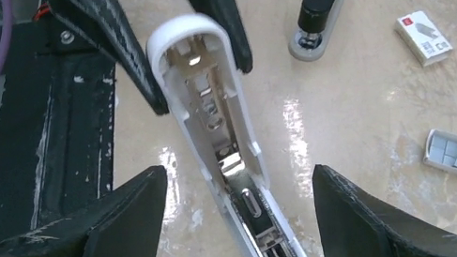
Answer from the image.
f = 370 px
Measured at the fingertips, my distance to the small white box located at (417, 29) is 300 mm.
